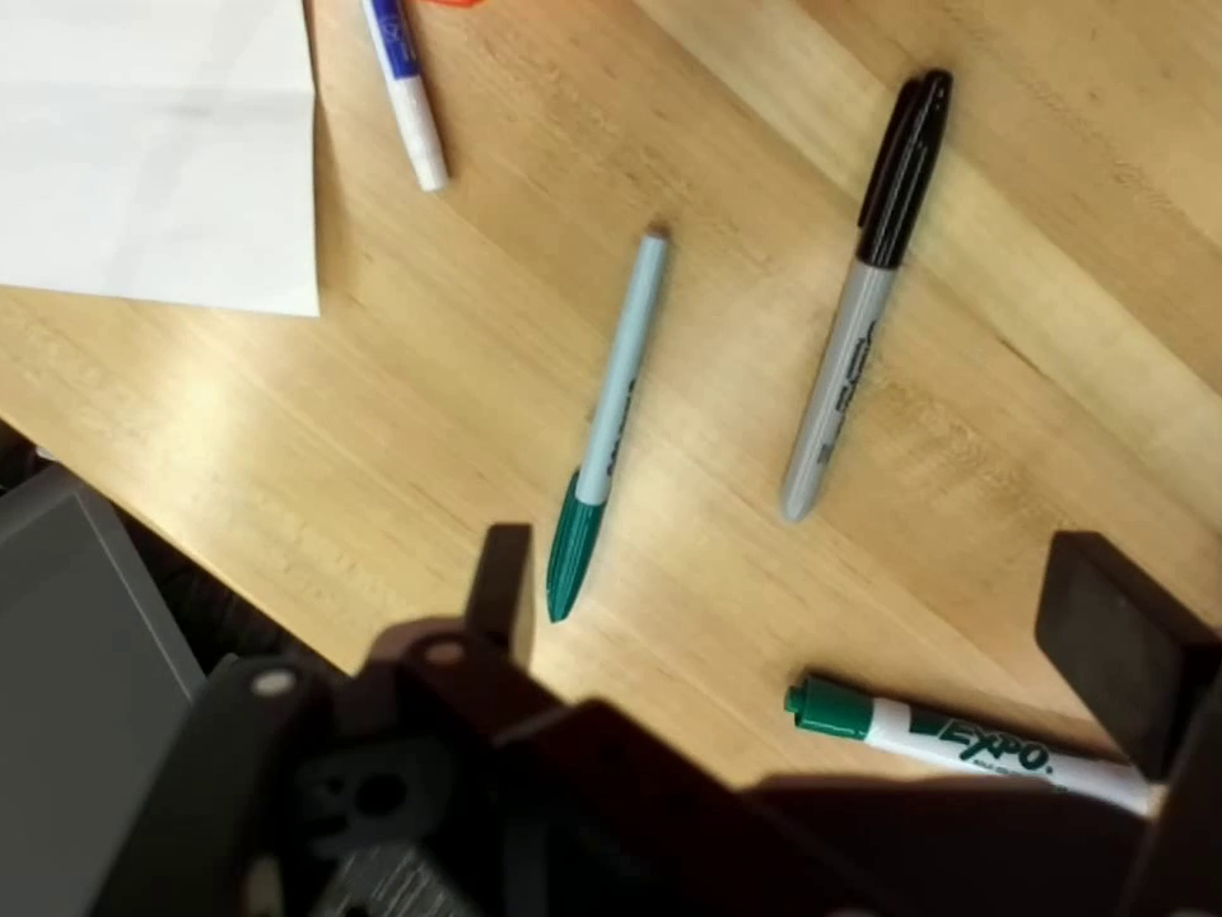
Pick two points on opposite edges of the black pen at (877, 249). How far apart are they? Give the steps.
Real size ~ 13.4 cm
Edge pixels: (790, 520), (935, 70)
Size in pixels = sqrt((935 - 790)**2 + (520 - 70)**2) = 473 px
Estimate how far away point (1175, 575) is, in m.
0.293
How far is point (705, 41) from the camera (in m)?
0.246
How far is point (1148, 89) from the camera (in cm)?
23.5
